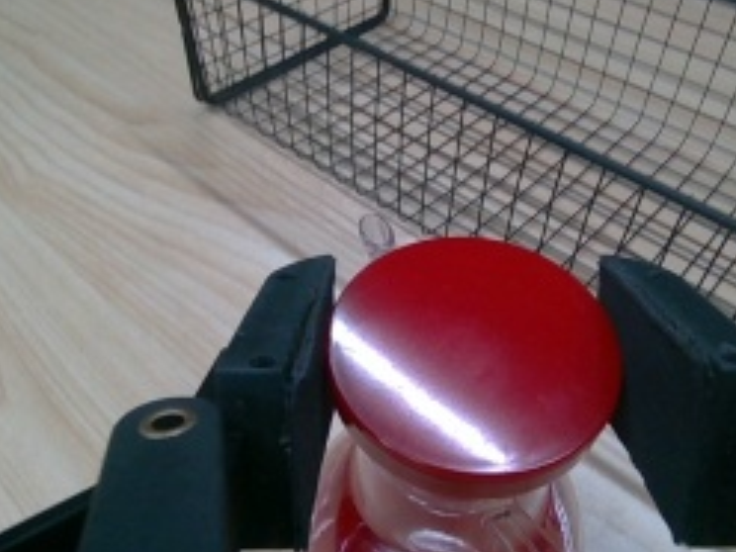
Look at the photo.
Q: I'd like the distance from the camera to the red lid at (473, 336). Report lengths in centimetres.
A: Approximately 8.1 cm
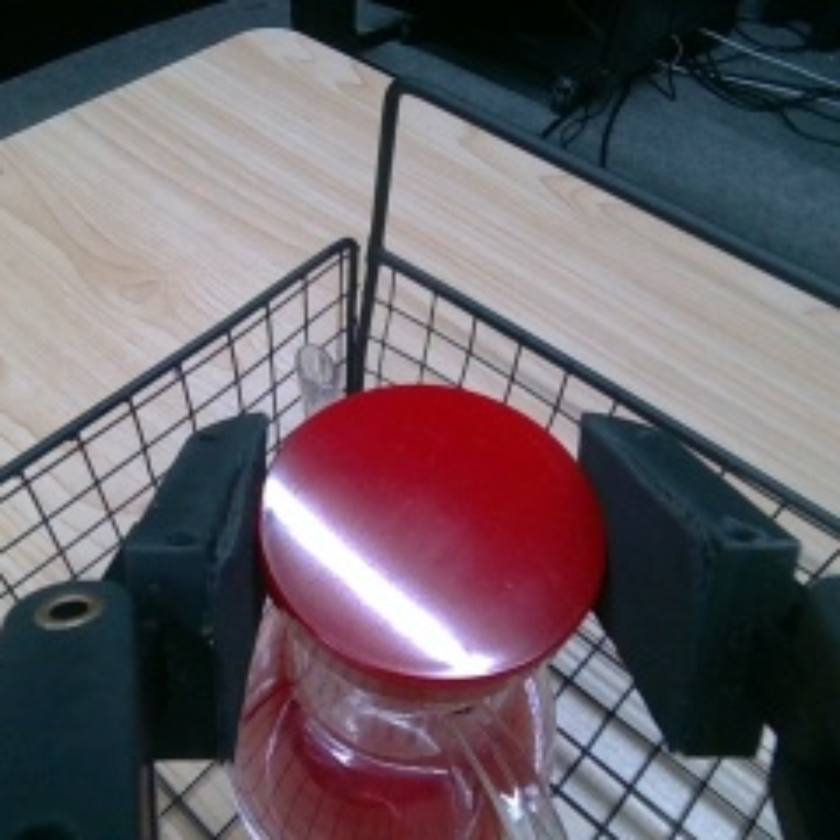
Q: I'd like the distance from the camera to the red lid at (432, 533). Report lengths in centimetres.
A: Approximately 7.9 cm
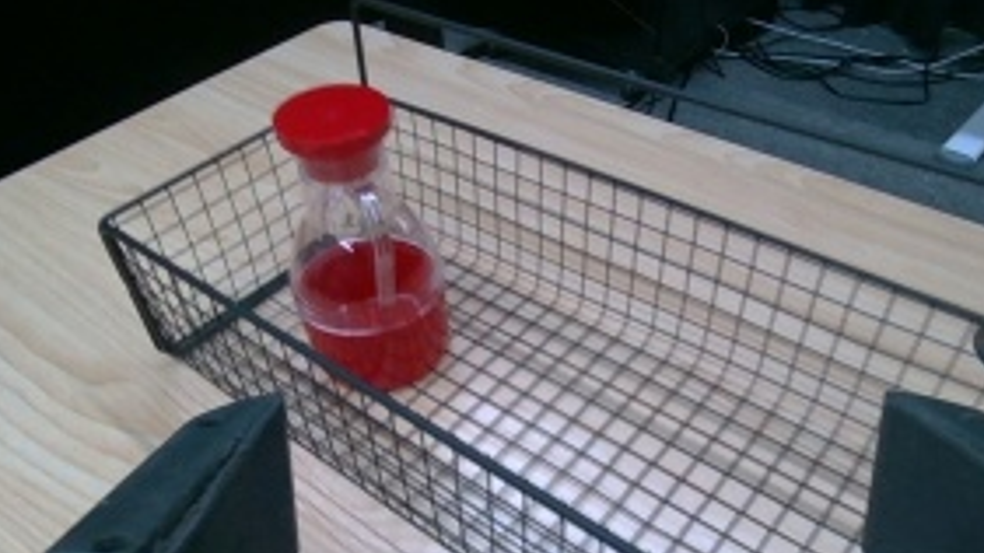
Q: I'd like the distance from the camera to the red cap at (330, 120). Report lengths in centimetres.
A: Approximately 26.9 cm
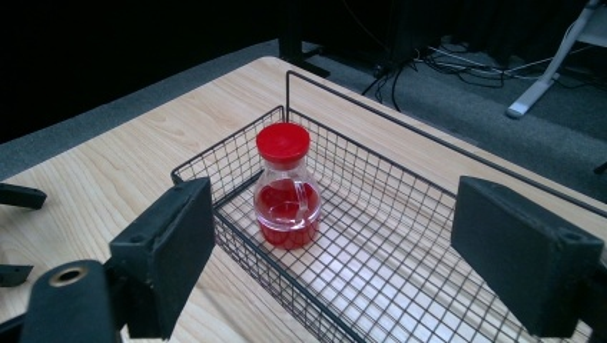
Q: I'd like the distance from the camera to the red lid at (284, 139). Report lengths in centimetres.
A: Approximately 24.6 cm
